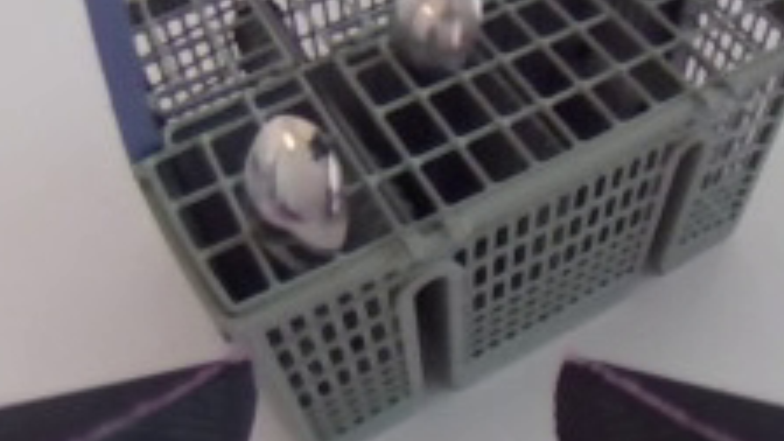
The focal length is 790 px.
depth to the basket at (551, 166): 8.3 inches
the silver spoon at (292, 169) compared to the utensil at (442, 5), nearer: the silver spoon
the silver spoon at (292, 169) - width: 0.9 inches
